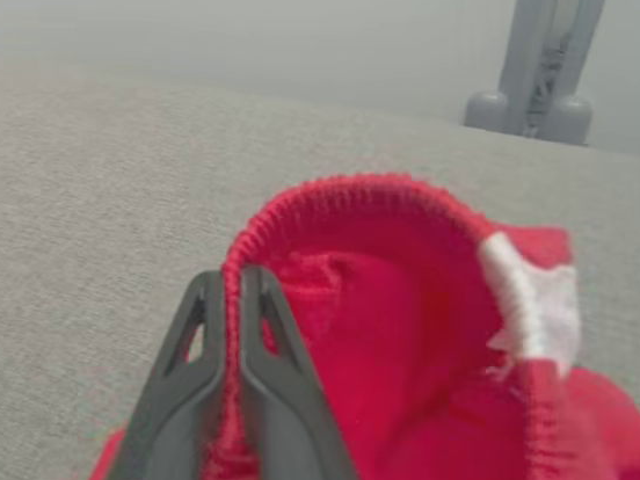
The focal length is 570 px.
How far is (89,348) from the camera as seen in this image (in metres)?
0.208

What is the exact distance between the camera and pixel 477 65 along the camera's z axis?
0.600 m

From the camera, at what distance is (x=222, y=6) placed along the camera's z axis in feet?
2.049

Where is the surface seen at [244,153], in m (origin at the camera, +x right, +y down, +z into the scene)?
(-0.043, -0.048, 0.313)

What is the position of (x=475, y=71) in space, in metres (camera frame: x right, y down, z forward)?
(0.153, -0.171, 0.604)

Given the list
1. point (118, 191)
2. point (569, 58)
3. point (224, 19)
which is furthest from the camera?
point (224, 19)

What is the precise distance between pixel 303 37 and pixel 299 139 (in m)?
0.340

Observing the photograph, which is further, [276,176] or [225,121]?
[225,121]

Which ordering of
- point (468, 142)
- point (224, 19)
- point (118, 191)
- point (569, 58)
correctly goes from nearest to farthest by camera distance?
point (118, 191), point (468, 142), point (569, 58), point (224, 19)

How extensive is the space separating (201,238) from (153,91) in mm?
177

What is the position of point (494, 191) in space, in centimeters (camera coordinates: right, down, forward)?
(8.1, -2.3, 28.8)

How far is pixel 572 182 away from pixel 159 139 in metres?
0.219

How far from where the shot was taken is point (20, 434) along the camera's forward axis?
0.182 m

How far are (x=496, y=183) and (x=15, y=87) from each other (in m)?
0.334

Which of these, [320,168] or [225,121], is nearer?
[320,168]

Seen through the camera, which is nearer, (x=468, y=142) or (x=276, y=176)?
(x=276, y=176)

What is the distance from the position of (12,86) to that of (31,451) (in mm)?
315

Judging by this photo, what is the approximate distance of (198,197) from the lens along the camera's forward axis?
0.917ft

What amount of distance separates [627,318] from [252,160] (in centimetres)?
18.3

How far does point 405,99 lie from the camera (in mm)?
642

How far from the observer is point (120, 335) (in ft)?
0.698

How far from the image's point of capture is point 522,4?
21.75 inches

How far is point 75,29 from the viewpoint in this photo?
698 mm
